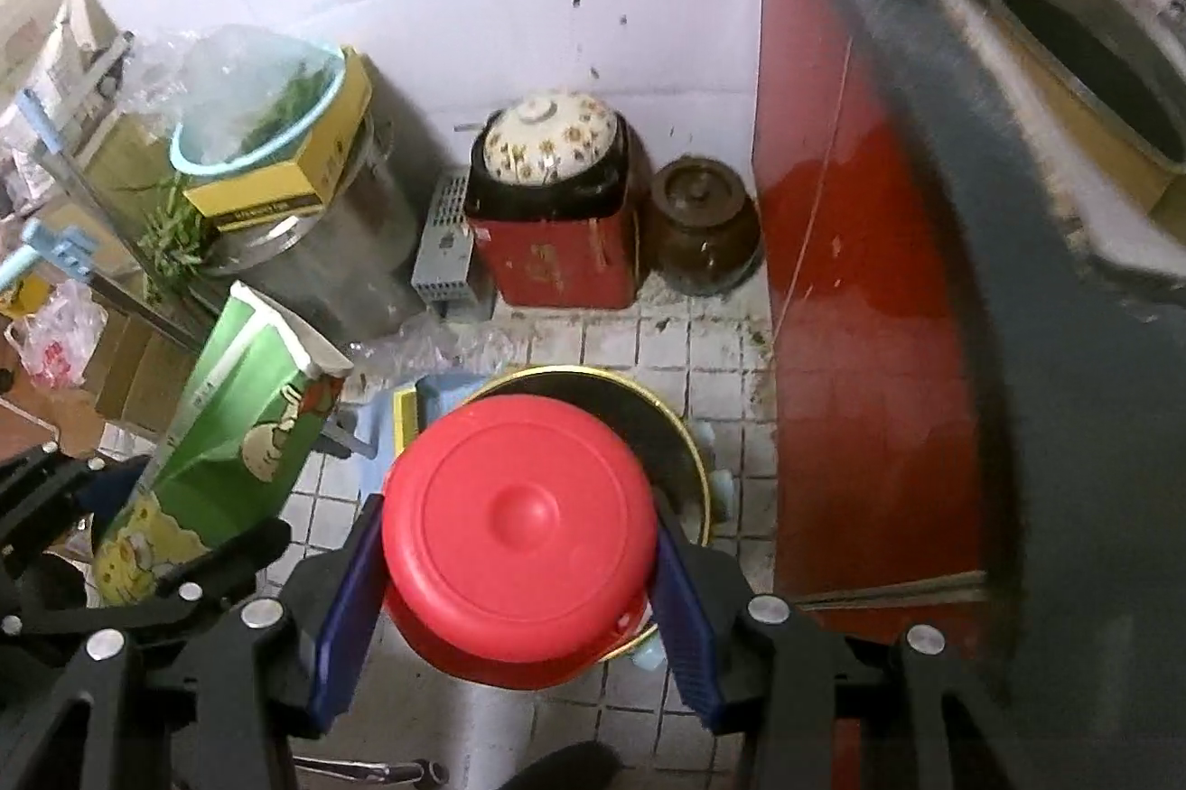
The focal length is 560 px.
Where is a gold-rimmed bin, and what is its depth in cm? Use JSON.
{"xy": [681, 447], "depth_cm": 42.2}
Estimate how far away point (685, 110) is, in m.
0.884
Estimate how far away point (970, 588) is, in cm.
17.6
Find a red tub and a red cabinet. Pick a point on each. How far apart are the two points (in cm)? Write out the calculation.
Red tub: at (518, 524), depth ≈ 9.4 cm
Red cabinet: at (866, 357), depth ≈ 37.3 cm
Offset in the image plane ≈ 27.6 cm
Depth offset = 37.3 - 9.4 = 27.9 cm
Distance = √(offset in the image plane² + depth offset²) = √(27.6² + 27.9²) = 39.2 cm
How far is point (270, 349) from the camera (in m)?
0.167
